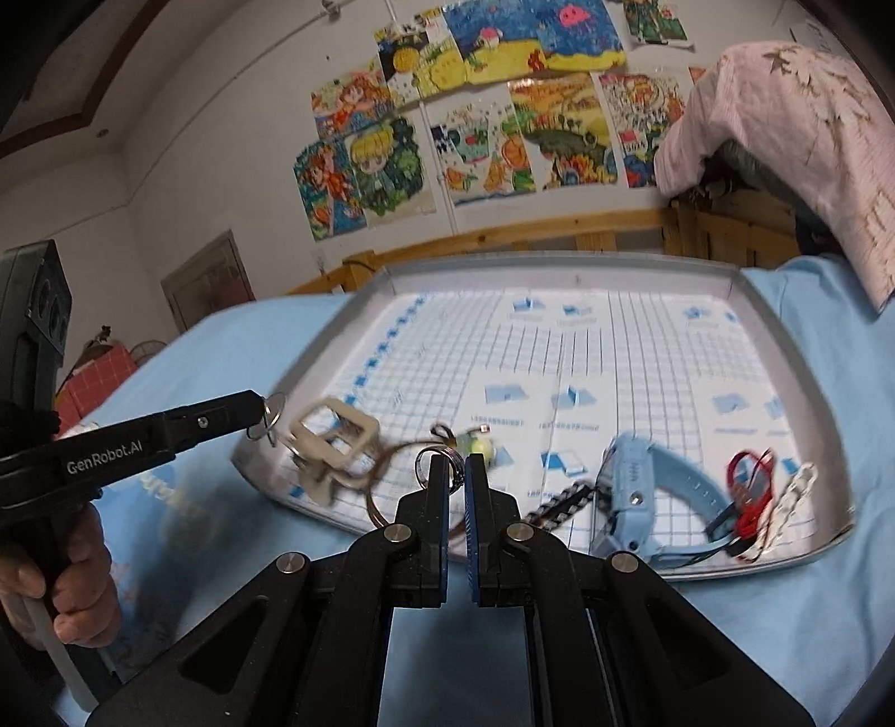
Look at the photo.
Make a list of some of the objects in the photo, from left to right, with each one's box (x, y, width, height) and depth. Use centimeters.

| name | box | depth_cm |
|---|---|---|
| beige plastic hair clip | [290, 397, 91, 109] | 17.0 |
| colorful children's drawing | [294, 140, 72, 101] | 103.7 |
| colorful children's drawing | [311, 56, 83, 84] | 86.3 |
| colorful children's drawing | [346, 116, 89, 110] | 96.0 |
| colorful children's drawing | [431, 103, 104, 102] | 87.3 |
| colorful children's drawing | [510, 73, 107, 115] | 74.2 |
| light blue watch | [589, 433, 147, 136] | 11.2 |

